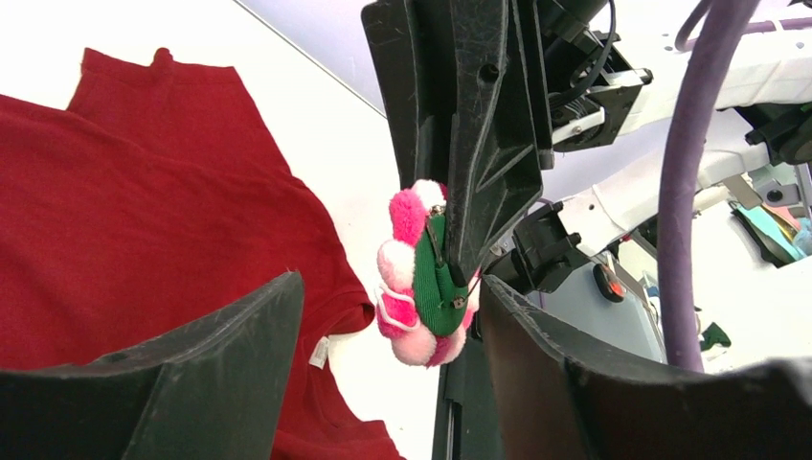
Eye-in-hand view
lateral correction for the garment at (159, 211) (inches): 7.8 to the left
end effector approach distance the garment at (159, 211) (inches): 5.8
